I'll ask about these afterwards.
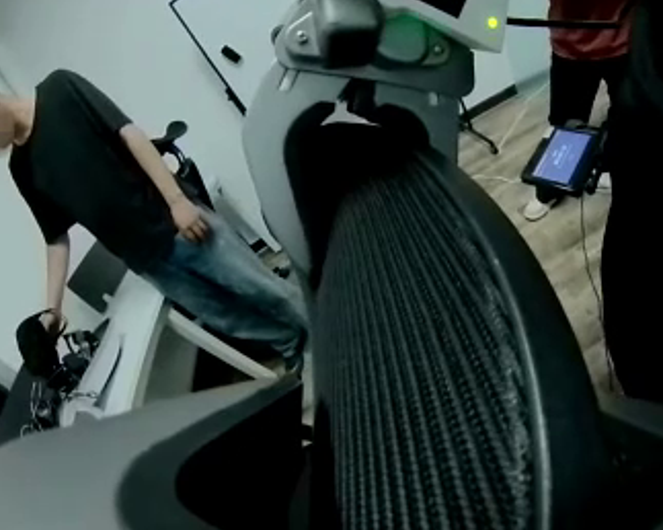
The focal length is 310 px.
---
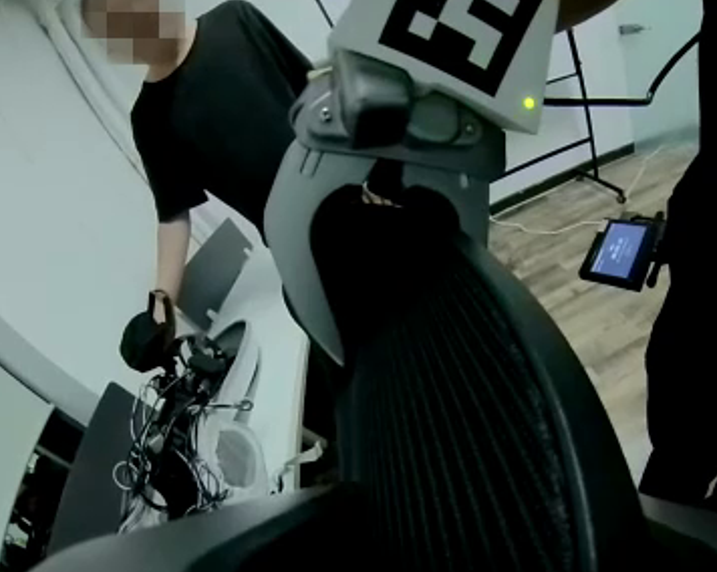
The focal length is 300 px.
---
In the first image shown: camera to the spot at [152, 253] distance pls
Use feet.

It's roughly 3.6 ft from the lens.

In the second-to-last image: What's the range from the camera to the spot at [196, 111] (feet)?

Estimated at 6.3 ft.

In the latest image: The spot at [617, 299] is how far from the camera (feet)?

I'd estimate 3.7 ft.

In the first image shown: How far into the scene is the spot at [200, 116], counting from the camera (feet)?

Maybe 6.3 ft.

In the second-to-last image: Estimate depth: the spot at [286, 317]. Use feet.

Roughly 5.1 ft from the viewpoint.

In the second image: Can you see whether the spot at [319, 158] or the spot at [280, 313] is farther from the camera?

The spot at [280, 313] is further away.

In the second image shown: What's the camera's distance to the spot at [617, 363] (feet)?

That's 3.1 ft.

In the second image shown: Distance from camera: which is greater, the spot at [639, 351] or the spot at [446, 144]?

The spot at [639, 351] is farther.

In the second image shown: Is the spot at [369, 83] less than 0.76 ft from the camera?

Yes.

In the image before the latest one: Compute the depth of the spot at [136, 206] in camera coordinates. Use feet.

Roughly 3.3 ft from the viewpoint.

